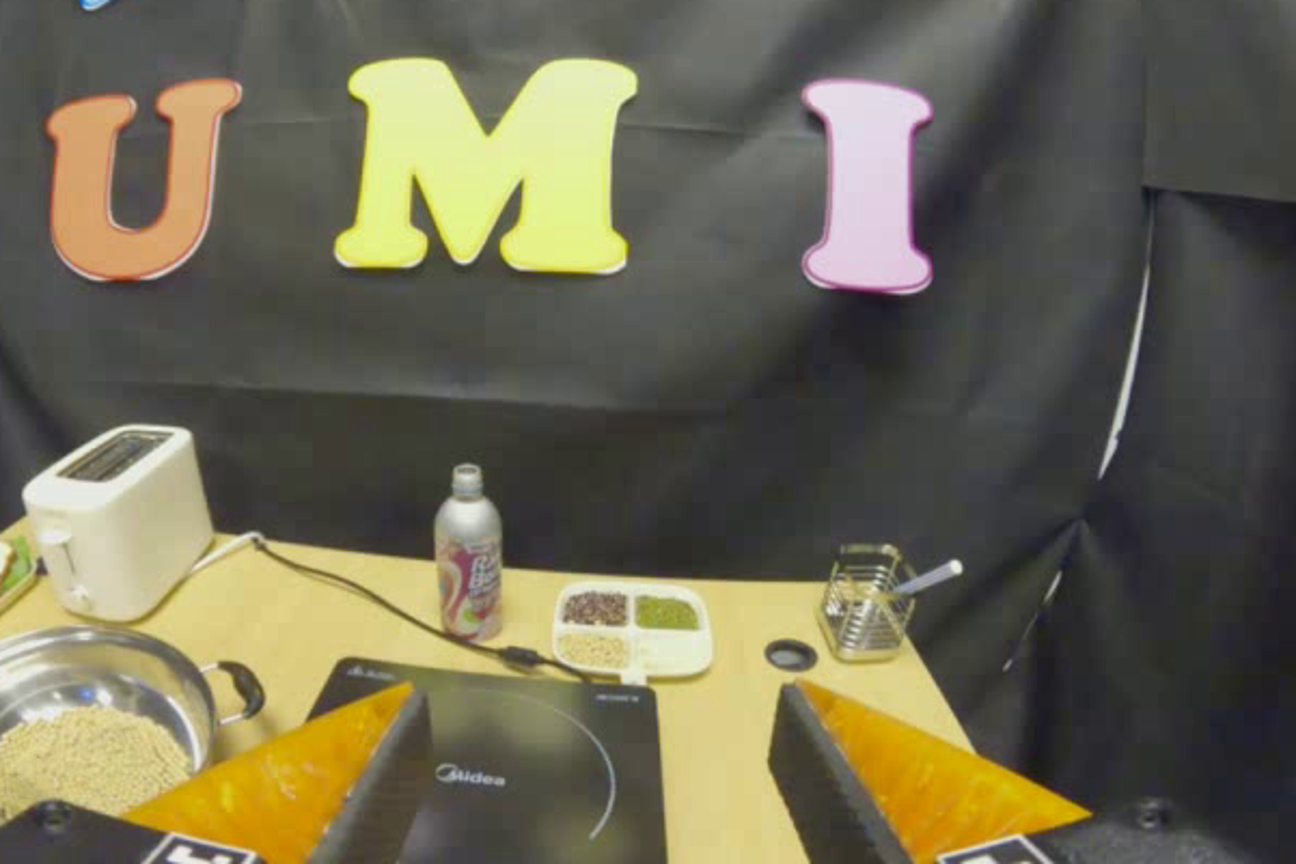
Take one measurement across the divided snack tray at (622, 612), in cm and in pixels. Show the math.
Real size ≈ 16.1 cm
Edge pixels: (552, 625), (709, 638)
Size in the image = √((709 − 552)² + (638 − 625)²) = 158 px
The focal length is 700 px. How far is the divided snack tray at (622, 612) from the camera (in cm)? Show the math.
Depth = focal length × real size / size in the image = 700 × 16.1 / 158 = 71.3 cm
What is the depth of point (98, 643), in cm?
47.8
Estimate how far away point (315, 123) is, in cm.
77.1
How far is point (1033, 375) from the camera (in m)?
0.809
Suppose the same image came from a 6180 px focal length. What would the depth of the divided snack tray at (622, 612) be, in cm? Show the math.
Depth = focal length × real size / size in the image = 6180 × 16.1 / 158 = 629.7 cm
